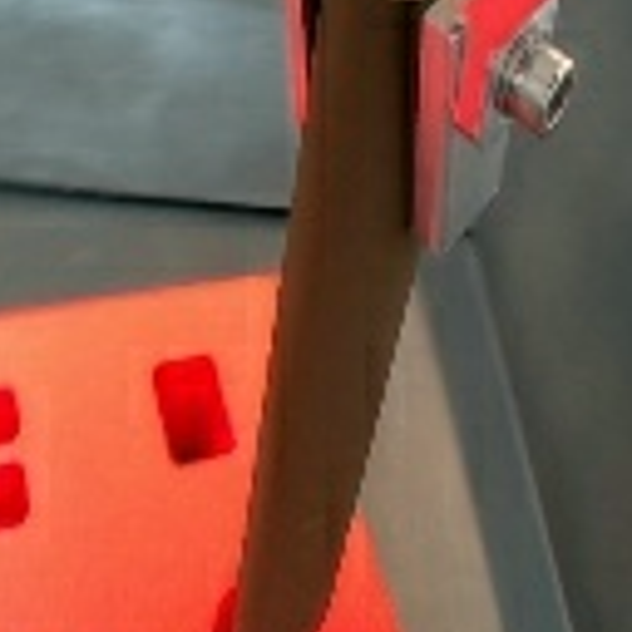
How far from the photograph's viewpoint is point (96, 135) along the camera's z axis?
39.6 cm

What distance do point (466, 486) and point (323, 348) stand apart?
21.9cm

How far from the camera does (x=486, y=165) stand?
0.429 ft

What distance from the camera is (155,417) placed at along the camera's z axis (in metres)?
0.283

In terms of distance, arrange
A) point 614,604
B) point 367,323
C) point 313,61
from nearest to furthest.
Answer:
point 313,61 < point 367,323 < point 614,604

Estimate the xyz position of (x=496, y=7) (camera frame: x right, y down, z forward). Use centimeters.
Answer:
(2.6, -3.3, 10.7)

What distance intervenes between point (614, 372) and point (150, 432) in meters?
0.198

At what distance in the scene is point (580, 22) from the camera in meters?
0.389

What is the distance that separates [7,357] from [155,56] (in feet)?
0.539

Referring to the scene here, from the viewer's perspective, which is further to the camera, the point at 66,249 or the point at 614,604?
the point at 66,249

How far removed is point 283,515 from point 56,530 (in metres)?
0.105

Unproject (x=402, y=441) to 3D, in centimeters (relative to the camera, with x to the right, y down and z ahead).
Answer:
(4.1, 4.4, 36.2)

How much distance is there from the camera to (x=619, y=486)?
319 mm

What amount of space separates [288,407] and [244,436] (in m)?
0.124

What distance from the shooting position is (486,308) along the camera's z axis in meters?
0.418

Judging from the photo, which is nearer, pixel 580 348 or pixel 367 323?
pixel 367 323

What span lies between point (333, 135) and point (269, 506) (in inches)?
3.14

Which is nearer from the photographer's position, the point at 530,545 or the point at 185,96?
the point at 530,545

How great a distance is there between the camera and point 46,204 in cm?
39.2

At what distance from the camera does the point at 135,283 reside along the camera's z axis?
378mm

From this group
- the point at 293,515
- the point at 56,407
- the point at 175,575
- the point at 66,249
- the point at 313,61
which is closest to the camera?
the point at 313,61

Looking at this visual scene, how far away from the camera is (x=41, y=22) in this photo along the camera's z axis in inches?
15.27

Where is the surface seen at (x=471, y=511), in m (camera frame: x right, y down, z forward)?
(0.071, 0.067, 0.350)
